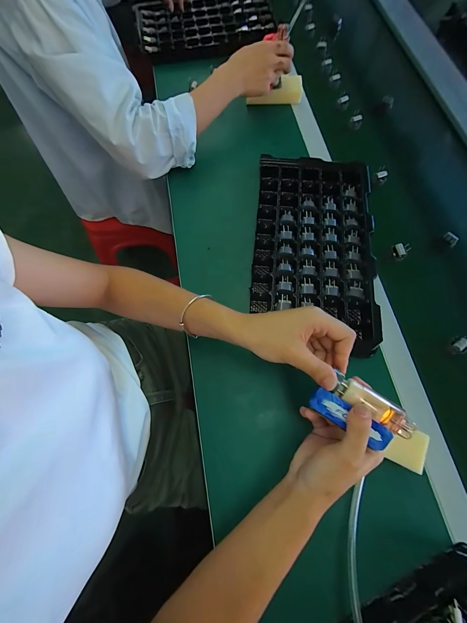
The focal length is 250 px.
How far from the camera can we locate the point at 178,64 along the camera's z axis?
60.9cm

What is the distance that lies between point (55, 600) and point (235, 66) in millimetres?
701

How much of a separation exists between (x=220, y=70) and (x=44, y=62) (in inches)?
10.57

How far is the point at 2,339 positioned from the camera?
18.5 centimetres

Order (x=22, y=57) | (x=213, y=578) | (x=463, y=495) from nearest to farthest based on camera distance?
1. (x=213, y=578)
2. (x=463, y=495)
3. (x=22, y=57)

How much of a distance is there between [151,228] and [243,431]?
2.137ft

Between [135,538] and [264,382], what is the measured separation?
816 mm

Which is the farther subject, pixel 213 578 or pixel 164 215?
pixel 164 215

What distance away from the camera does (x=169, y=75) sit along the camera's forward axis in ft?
2.061

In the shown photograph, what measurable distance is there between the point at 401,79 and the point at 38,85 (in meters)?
1.241

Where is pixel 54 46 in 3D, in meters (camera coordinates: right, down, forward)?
(-0.250, -0.371, 0.355)

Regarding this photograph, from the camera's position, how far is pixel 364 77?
3.567 ft

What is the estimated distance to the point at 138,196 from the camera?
24.99 inches

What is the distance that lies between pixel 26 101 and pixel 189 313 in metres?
0.562

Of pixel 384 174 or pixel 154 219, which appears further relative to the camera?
pixel 154 219

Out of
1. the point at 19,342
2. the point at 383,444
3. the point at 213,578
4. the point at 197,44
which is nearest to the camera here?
the point at 19,342

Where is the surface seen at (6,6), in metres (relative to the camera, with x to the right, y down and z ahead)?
(-0.308, -0.413, 0.344)

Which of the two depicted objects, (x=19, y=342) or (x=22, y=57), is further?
(x=22, y=57)

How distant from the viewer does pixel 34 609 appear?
0.161m

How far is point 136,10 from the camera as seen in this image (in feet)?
2.080

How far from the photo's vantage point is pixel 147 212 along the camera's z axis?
27.23 inches

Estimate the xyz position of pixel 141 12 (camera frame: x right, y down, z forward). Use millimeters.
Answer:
(-228, -740, 630)

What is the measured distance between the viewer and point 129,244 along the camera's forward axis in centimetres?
85.8
